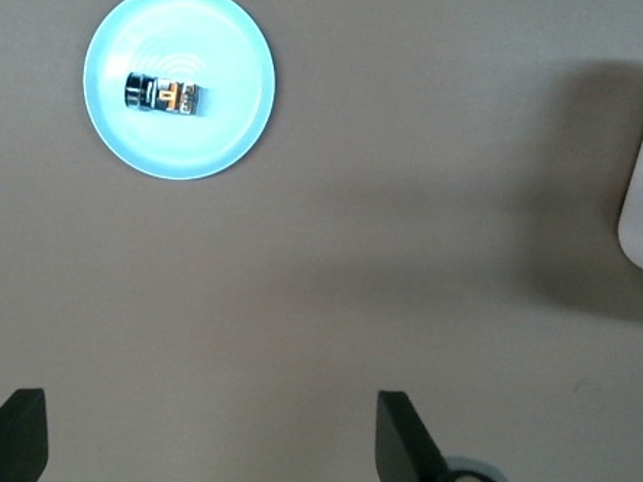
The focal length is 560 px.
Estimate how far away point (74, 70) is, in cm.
55.8
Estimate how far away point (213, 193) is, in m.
0.575
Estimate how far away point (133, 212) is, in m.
0.580
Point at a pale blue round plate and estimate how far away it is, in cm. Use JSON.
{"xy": [186, 34], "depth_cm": 54.5}
